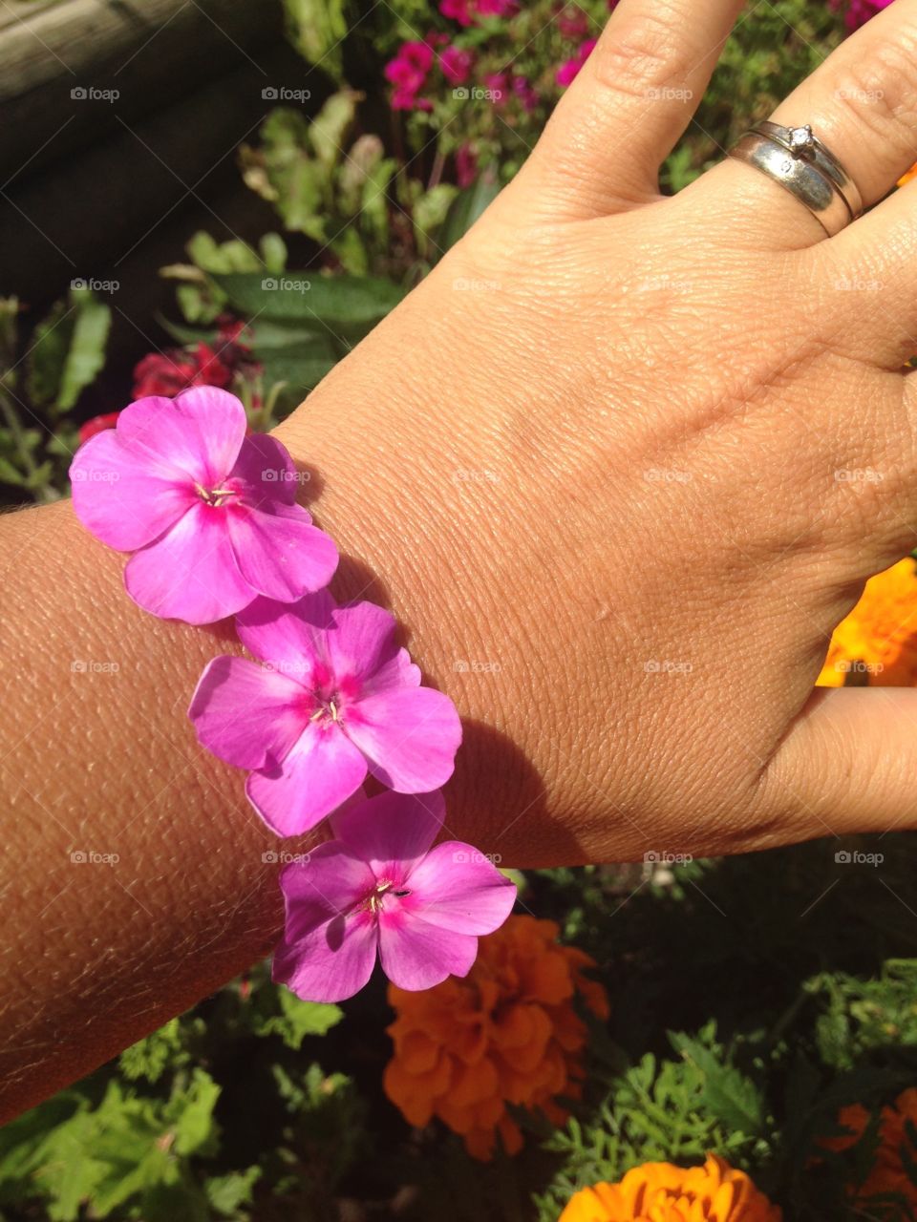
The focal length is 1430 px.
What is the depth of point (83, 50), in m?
0.344
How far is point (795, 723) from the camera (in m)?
0.212
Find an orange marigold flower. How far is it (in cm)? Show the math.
Location: (494, 1037)
Opposite edges: (415, 1125), (575, 948)
Span in the image = √((575 − 415)² + (1125 − 948)²) = 239 px
Actual span ≈ 3.9 cm
Distance from the camera = focal length × actual span ÷ span in the image = 1430 × 3.9 ÷ 239 = 23.3 cm
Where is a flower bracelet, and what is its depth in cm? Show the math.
Location: (300, 694)
Opposite edges: (148, 401), (441, 978)
Span in the image = √((441 − 148)² + (978 − 401)²) = 647 px
Actual span ≈ 7.7 cm
Distance from the camera = focal length × actual span ÷ span in the image = 1430 × 7.7 ÷ 647 = 17.0 cm
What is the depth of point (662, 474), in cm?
20.7
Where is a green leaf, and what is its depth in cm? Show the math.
Location: (312, 298)
Opposite edges: (219, 286), (395, 304)
Span in the image = √((395 − 219)² + (304 − 286)²) = 177 px
Actual span ≈ 3.6 cm
Distance from the camera = focal length × actual span ÷ span in the image = 1430 × 3.6 ÷ 177 = 29.1 cm
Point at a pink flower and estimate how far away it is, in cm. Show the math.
Location: (323, 711)
Opposite edges: (199, 684), (459, 741)
Span in the image = √((459 − 199)² + (741 − 684)²) = 266 px
Actual span ≈ 3.1 cm
Distance from the camera = focal length × actual span ÷ span in the image = 1430 × 3.1 ÷ 266 = 16.7 cm
